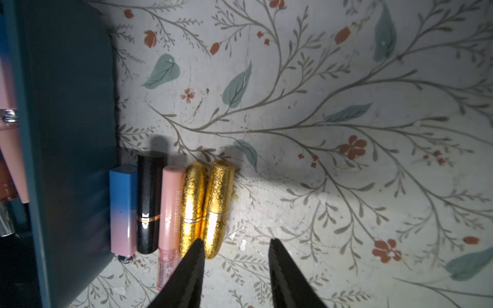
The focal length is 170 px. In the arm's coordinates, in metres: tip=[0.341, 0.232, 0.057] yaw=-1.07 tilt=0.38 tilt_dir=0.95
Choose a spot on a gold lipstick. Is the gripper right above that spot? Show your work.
Gold lipstick: at (219, 188)
Spot straight below the gripper: (249, 210)
Error right in the picture ≈ -0.020 m
Error up in the picture ≈ 0.021 m
Picture right, in the arm's axes = (cos(yaw), sin(yaw)) = (cos(-1.07), sin(-1.07)) = (0.480, -0.877)
Picture up, in the arm's axes = (-sin(yaw), cos(yaw)) = (0.877, 0.480)
Move = error right · picture right + error up · picture up = -0.020 · (0.480, -0.877) + 0.021 · (0.877, 0.480) = (0.009, 0.028) m
Goal = tip + move = (0.341, 0.232) + (0.009, 0.028) = (0.350, 0.260) m
Distance to move = √(0.009² + 0.028²) = 0.029 m
Lined up (within 0.02 m)? 0.029 ≥ 0.02, so no
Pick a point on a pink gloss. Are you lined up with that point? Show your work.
Pink gloss: at (173, 172)
Spot straight below the gripper: (249, 210)
Error right in the picture ≈ -0.057 m
Error up in the picture ≈ 0.030 m
Picture right, in the arm's axes = (cos(yaw), sin(yaw)) = (cos(-1.07), sin(-1.07)) = (0.480, -0.877)
Picture up, in the arm's axes = (-sin(yaw), cos(yaw)) = (0.877, 0.480)
Move = error right · picture right + error up · picture up = -0.057 · (0.480, -0.877) + 0.030 · (0.877, 0.480) = (-0.001, 0.064) m
Goal = tip + move = (0.341, 0.232) + (-0.001, 0.064) = (0.340, 0.296) m
Distance to move = √((-0.001)² + 0.064²) = 0.064 m
Lined up (within 0.02 m)? 0.064 ≥ 0.02, so no
